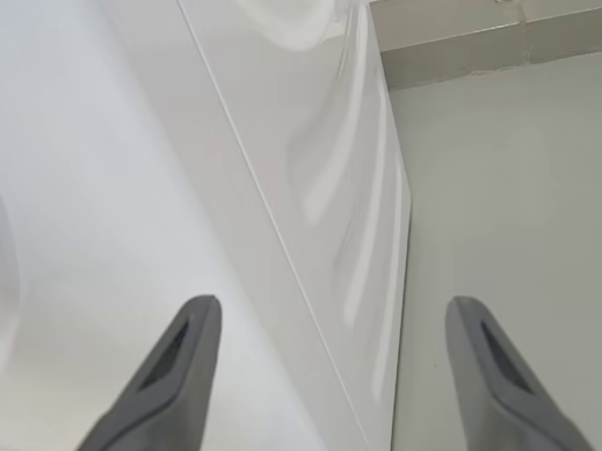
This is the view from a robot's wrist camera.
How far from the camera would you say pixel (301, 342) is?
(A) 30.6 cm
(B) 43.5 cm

(A) 30.6 cm

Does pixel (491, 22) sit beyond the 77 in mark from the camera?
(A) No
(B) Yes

(A) No

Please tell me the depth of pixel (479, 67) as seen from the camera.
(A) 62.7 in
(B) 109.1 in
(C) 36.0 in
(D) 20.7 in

(C) 36.0 in

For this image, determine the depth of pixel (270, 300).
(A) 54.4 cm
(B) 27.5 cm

(B) 27.5 cm

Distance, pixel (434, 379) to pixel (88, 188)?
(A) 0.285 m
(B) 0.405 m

(B) 0.405 m

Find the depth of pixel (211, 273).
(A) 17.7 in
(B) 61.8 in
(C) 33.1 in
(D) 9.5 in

(D) 9.5 in

